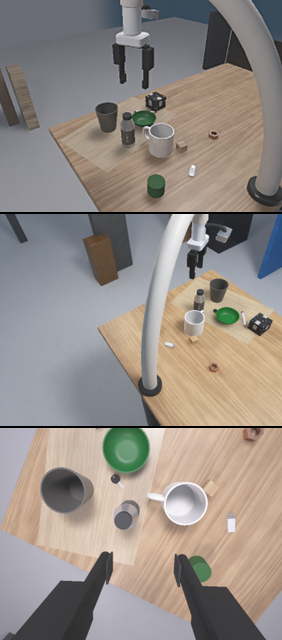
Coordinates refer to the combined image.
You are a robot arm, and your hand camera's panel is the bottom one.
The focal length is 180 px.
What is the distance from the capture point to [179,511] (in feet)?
1.345

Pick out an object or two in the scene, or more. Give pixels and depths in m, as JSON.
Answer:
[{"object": "plug", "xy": [230, 523], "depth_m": 0.410}, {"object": "bowl", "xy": [126, 447], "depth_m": 0.372}, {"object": "cylinder", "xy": [201, 567], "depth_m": 0.412}, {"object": "block", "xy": [210, 488], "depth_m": 0.369}, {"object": "bottle", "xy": [124, 517], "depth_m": 0.295}, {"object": "cup", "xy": [65, 490], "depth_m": 0.390}]

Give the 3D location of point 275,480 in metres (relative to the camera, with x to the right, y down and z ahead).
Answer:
(0.305, -0.123, 0.385)

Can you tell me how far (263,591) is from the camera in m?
0.468

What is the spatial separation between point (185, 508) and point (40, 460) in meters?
0.355

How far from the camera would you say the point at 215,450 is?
0.371 m

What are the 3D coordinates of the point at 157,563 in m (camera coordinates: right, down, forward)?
(0.044, 0.074, 0.456)

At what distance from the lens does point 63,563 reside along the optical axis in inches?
54.53

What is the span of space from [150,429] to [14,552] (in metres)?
1.459

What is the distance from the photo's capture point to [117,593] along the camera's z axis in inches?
56.91

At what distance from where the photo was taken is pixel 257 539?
42.8cm

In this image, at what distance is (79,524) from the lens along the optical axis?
0.433m

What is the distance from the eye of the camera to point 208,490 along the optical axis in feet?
1.218
